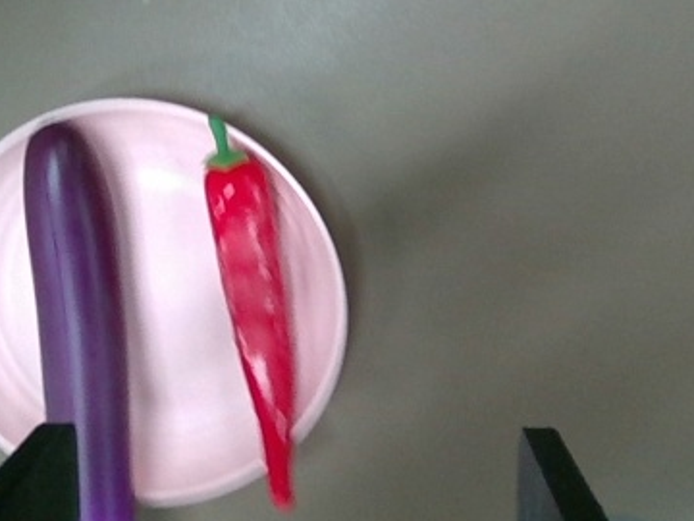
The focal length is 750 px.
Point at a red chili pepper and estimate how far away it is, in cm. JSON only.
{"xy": [238, 188], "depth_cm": 33.7}
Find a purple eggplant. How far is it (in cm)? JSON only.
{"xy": [70, 232], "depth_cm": 32.8}
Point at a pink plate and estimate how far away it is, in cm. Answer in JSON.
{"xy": [195, 425], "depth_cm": 38.2}
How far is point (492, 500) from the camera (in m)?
0.387
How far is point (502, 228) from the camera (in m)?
0.368
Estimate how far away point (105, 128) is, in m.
0.348
